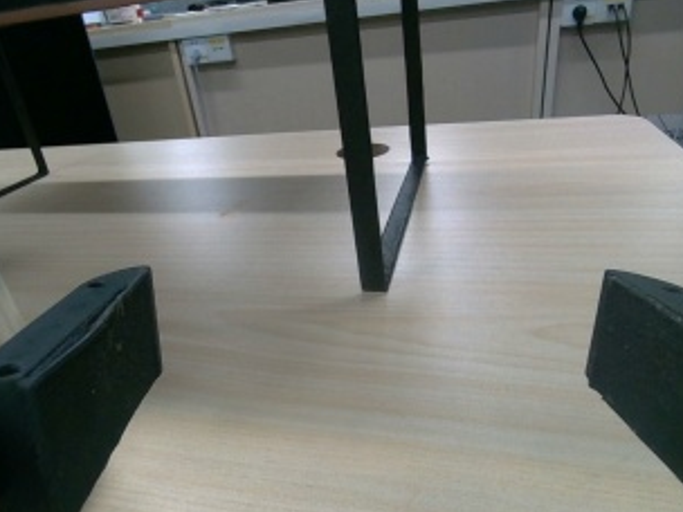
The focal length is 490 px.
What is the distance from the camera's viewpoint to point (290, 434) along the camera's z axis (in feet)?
0.640

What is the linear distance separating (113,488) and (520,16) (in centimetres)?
150.0

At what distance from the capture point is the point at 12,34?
1.136 metres

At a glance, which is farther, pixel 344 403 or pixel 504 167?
pixel 504 167

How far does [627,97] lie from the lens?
140.7cm

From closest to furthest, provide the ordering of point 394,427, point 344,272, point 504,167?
point 394,427, point 344,272, point 504,167

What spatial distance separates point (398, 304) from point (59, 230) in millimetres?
315

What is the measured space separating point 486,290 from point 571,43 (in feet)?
4.525

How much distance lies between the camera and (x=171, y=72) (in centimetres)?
162.9

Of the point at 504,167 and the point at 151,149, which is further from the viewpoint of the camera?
the point at 151,149

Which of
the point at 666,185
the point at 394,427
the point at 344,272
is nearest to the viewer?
the point at 394,427

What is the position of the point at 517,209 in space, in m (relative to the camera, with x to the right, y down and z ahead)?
(0.127, -0.033, 0.356)

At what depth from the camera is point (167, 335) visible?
261mm

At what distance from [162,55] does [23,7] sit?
5.004ft

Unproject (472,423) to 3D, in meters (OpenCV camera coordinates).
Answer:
(0.051, 0.066, 0.193)

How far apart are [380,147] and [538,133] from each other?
0.164 meters

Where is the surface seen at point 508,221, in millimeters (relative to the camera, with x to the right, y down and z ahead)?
(116, -24, 343)

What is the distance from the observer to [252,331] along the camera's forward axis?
25.9 centimetres

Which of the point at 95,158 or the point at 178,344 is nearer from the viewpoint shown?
the point at 178,344

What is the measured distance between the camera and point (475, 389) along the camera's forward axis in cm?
20.8

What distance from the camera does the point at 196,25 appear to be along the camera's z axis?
1.522 m

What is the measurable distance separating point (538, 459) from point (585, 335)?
0.260 ft

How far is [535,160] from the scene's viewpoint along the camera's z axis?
1.447 feet
